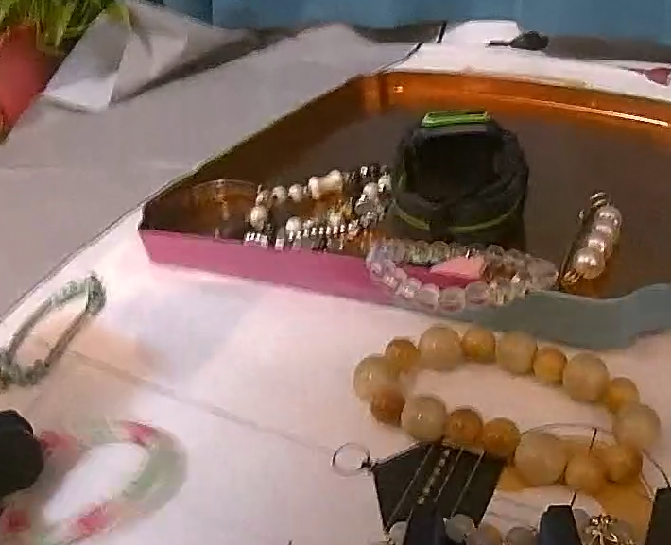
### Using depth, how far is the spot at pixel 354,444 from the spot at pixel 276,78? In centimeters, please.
about 49.3 centimeters

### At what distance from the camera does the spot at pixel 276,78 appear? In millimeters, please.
about 576 millimeters

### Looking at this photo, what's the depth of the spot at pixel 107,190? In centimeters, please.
about 38.7 centimeters

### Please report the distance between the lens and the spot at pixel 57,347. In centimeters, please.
about 22.9 centimeters

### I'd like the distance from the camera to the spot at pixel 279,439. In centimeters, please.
about 16.0 centimeters

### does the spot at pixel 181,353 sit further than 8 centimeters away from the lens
yes

